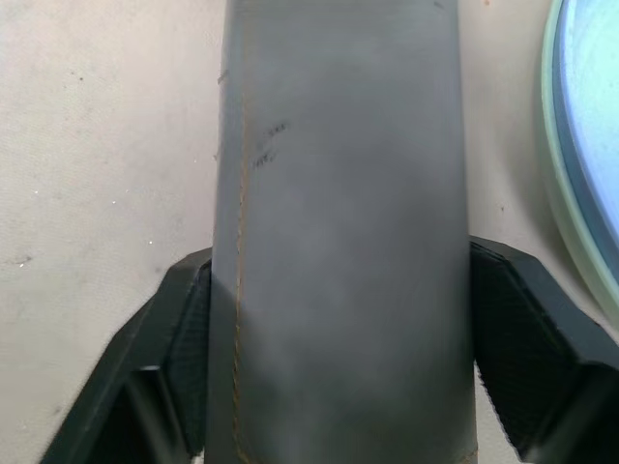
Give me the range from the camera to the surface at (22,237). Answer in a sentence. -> The camera's distance to the surface at (22,237) comes out to 4.3 in.
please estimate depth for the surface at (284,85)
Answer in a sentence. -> The photo places the surface at (284,85) at a depth of 3.3 in.
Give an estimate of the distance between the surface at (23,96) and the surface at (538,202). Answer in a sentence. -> Taking depth into account, the surface at (23,96) and the surface at (538,202) are 6.4 in apart.
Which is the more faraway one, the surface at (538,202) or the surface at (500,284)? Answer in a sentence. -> Of the surface at (538,202) and the surface at (500,284), the one with the larger depth is the surface at (538,202).
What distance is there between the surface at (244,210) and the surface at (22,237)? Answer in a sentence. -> As the crow flies, the surface at (244,210) to the surface at (22,237) is 3.0 in.
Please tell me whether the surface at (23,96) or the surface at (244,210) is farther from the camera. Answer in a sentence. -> Of the two, the surface at (23,96) and the surface at (244,210), the farther is the surface at (23,96).
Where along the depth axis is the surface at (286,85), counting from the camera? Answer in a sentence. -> Measured from the camera, the surface at (286,85) is 3.3 in away.
